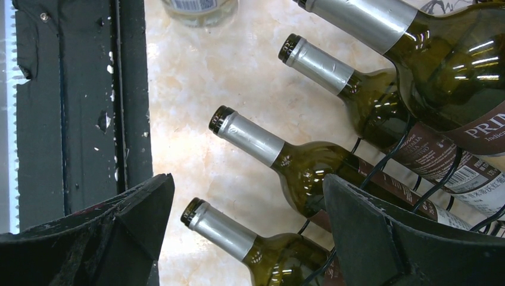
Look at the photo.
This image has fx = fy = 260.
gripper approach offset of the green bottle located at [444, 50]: 4.6 centimeters
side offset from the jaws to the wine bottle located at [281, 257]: 2.9 centimeters to the right
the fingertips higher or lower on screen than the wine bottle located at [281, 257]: higher
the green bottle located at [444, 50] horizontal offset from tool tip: 10.8 centimeters to the right
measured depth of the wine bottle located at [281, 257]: 22.8 centimeters
